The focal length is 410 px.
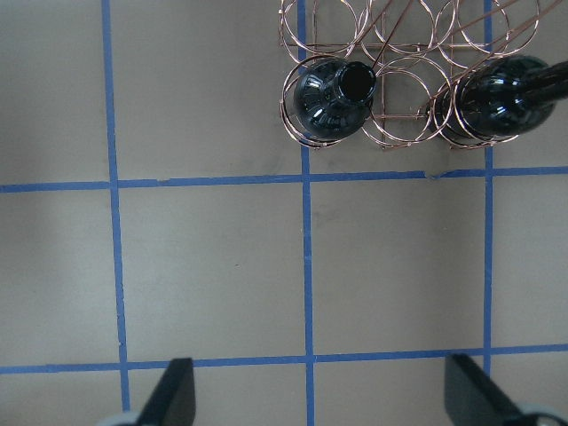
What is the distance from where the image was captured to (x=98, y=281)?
20.99 inches

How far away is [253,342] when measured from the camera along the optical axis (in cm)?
54.3

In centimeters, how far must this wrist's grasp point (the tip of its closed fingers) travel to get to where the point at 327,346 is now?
40.5

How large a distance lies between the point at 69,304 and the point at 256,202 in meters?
0.277

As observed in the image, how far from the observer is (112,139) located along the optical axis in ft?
1.707

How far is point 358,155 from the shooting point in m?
0.528

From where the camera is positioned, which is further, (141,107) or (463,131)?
(141,107)

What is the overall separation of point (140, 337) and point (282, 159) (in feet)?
0.975

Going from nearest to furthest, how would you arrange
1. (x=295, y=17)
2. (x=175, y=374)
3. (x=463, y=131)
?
(x=175, y=374) → (x=463, y=131) → (x=295, y=17)

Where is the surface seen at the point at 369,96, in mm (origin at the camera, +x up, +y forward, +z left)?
(78, 275, -56)

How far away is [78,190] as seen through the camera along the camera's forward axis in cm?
52.4

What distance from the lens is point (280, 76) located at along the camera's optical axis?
0.519m

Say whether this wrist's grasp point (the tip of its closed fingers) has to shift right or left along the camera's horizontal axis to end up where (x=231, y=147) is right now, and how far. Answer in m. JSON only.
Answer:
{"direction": "left", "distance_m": 0.081}

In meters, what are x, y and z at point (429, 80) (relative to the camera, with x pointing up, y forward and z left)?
(0.169, 0.523, -0.183)

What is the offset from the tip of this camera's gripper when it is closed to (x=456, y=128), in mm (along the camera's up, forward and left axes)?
(148, 278, -170)

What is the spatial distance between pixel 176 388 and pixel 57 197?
1.584 feet

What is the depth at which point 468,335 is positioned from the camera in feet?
1.799

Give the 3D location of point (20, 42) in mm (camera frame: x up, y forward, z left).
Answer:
(212, 508, 329)

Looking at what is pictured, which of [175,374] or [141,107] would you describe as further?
[141,107]

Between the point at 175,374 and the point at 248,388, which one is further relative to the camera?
the point at 248,388

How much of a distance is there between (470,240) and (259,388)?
1.114 ft

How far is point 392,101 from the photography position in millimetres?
524

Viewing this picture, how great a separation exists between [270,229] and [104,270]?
22.0 centimetres

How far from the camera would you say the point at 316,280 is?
21.21 inches

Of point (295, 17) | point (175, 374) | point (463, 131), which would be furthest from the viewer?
point (295, 17)

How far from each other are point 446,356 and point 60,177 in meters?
0.553

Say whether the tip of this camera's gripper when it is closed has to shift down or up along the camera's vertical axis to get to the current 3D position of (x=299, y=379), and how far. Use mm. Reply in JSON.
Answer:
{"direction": "down", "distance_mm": 163}
